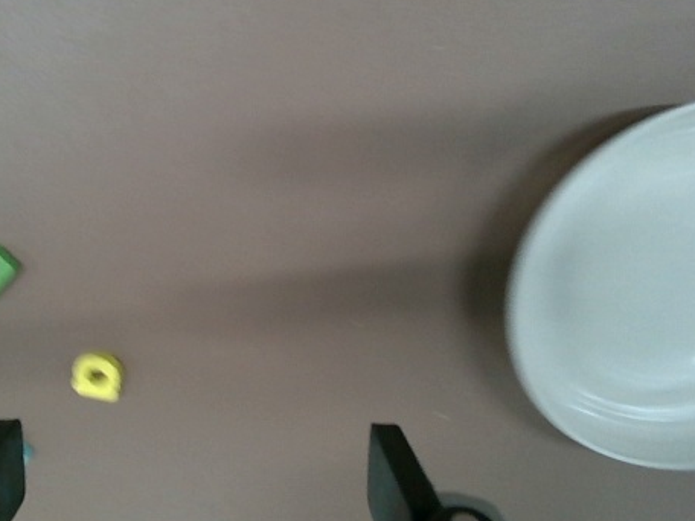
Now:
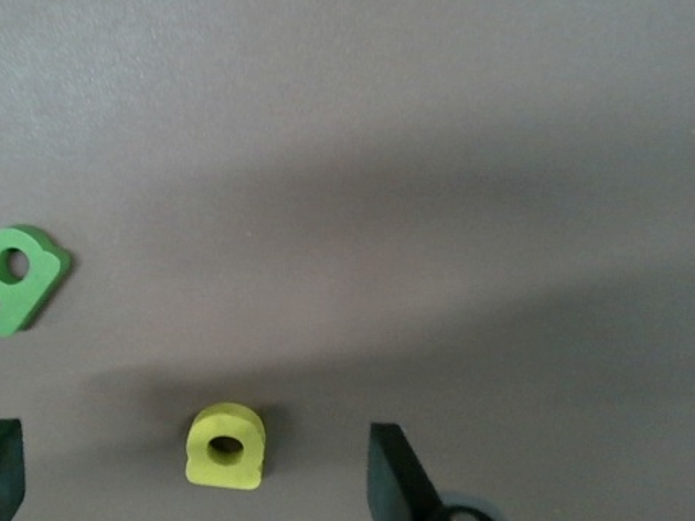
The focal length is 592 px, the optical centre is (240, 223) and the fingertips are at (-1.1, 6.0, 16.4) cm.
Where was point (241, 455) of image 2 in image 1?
[107, 381]
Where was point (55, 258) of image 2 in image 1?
[11, 266]
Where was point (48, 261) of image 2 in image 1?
[7, 268]
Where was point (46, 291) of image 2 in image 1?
[5, 284]
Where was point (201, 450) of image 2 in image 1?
[84, 377]
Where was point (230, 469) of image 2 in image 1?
[101, 389]
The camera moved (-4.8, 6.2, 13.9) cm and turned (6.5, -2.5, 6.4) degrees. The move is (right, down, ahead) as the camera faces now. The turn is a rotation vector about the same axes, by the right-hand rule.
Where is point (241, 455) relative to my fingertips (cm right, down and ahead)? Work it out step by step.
Match in image 1: (107, 381)
Lens distortion: small
Without the rotation = (107, 381) rotated by (-6.5, 2.5, -6.4) degrees = (152, 467)
Disparity in x = 152 − 241 = -89 px
Pixels from centre = 152 − 240 = -88 px
Depth = (focal length × move right − pixels from centre × move ahead) ÷ disparity = (592 × (-4.8) − (-88) × 13.9) ÷ (-89) = (-2841.6 − (-1223.2)) ÷ (-89) = -1618.4 ÷ (-89) = 18.2 cm
Right of the camera = (x − centre x) × depth ÷ focal length = (241 − 240) × 18.2 ÷ 592 = 0.0 cm
Down from the camera = (y − centre y) × depth ÷ focal length = (455 − 223) × 18.2 ÷ 592 = 7.1 cm
From the fingertips = (right, down, depth) − fingertips = (0.0, 7.1, 18.2) − (-1.1, 6.0, 16.4) = (1.1, 1.1, 1.8) cm
Between the fingers? no
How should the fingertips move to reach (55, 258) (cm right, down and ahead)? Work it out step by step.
Match in image 1: (11, 266)
Lens distortion: small
Without the rotation = (11, 266) rotated by (-6.5, 2.5, -6.4) degrees = (47, 357)
Disparity in y = 357 − 258 = 99 px
Pixels from centre = 357 − 223 = 134 px
Depth = (focal length × move down − pixels from centre × move ahead) ÷ disparity = (592 × 6.2 − 134 × 13.9) ÷ 99 = (3670.4 − 1862.6) ÷ 99 = 1807.8 ÷ 99 = 18.3 cm
Right of the camera = (x − centre x) × depth ÷ focal length = (55 − 240) × 18.3 ÷ 592 = -5.7 cm
Down from the camera = (y − centre y) × depth ÷ focal length = (258 − 223) × 18.3 ÷ 592 = 1.1 cm
From the fingertips = (right, down, depth) − fingertips = (-5.7, 1.1, 18.3) − (-1.1, 6.0, 16.4) = (-4.6, -4.9, 1.9) cm
Between the fingers? no
